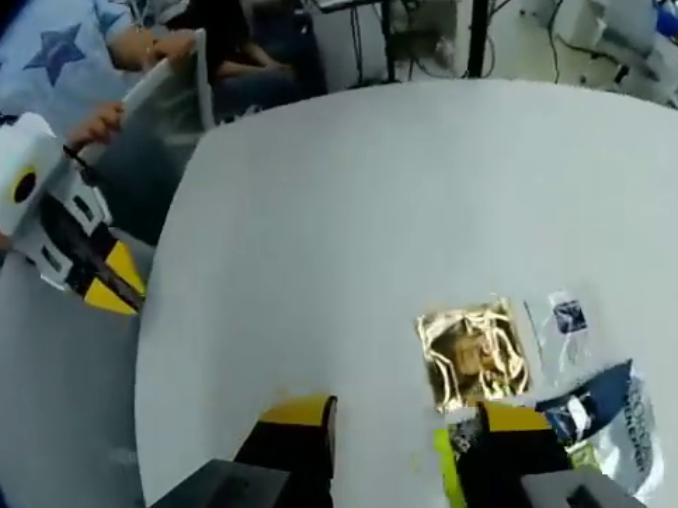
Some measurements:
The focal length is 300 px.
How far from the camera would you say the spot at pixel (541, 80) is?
About 147.6 cm.
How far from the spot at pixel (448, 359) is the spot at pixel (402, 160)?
Approximately 17.7 cm.
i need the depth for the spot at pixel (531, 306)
About 16.4 cm from the camera.
